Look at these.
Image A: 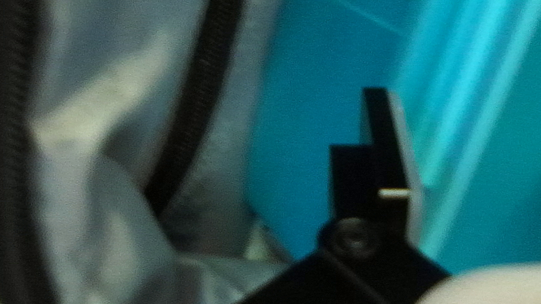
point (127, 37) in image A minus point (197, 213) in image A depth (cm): -7.3
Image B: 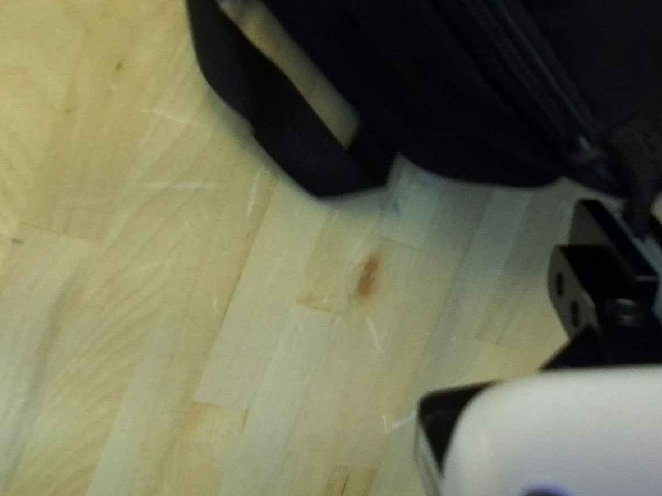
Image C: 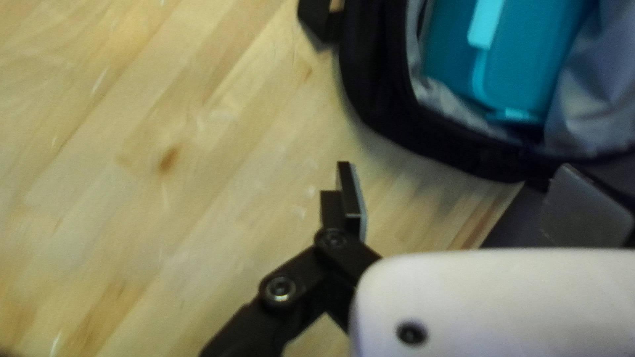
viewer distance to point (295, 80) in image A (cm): 21.8
